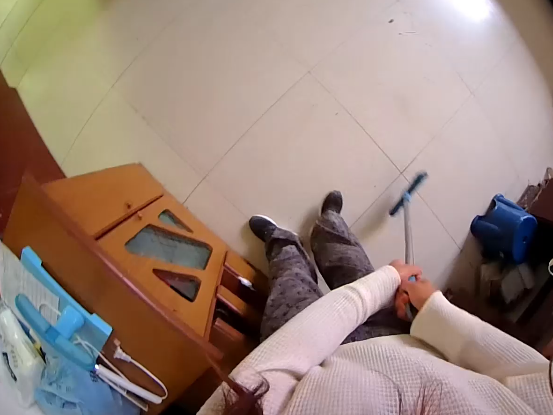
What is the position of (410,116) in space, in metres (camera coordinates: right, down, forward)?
(0.585, -0.411, 1.137)

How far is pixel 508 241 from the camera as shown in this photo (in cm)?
108.1

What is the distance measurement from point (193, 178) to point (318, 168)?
1.658ft

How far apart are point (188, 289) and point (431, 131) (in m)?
1.183

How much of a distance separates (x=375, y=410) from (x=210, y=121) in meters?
1.053

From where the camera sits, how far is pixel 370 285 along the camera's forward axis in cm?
41.1

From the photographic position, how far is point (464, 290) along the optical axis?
1.377 meters

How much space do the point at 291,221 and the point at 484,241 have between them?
102.2 centimetres

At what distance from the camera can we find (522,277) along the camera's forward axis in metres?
1.120

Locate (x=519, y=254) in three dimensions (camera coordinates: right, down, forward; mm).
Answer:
(1238, 249, 1079)

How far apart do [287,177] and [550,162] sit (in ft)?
5.971

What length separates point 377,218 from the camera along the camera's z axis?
3.936ft

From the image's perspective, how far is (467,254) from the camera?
1.351 metres

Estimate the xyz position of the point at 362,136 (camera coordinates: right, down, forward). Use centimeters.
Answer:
(35.1, -29.8, 113.2)

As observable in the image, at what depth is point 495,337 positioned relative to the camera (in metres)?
0.275

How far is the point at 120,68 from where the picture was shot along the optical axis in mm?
901

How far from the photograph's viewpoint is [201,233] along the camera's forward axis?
1024mm

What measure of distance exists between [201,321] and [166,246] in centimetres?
27.9
